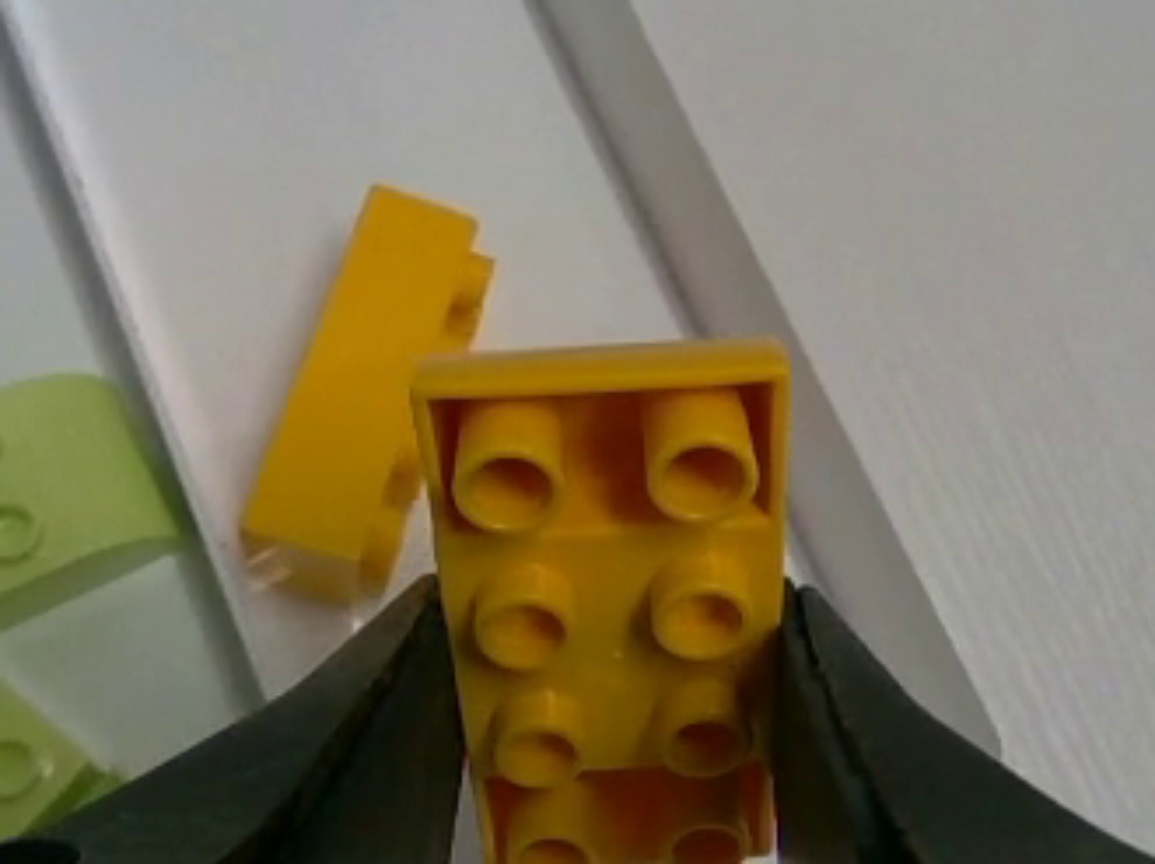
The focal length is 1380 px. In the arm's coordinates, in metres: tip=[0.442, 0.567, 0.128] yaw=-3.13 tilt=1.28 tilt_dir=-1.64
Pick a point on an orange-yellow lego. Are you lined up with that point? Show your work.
Orange-yellow lego: pixel (603, 617)
Going straight down, the gripper lands at: (621, 617)
Gap right in the image ≈ -0.006 m
Gap up in the image ≈ -0.006 m
Image right, in the arm's axes = (cos(yaw), sin(yaw)) = (cos(-3.13), sin(-3.13)) = (-1.000, -0.012)
Image up, in the arm's axes = (-sin(yaw), cos(yaw)) = (0.012, -1.000)
Move = gap right × image right + gap up × image up = -0.006 × (-1.000, -0.012) + (-0.006) × (0.012, -1.000) = (0.006, 0.006) m
Target = tip + move = (0.442, 0.567) + (0.006, 0.006) = (0.448, 0.573) m
Length of the move = √(0.006² + 0.006²) = 0.008 m
Lined up (within 0.02 m)? 0.008 < 0.02, so yes
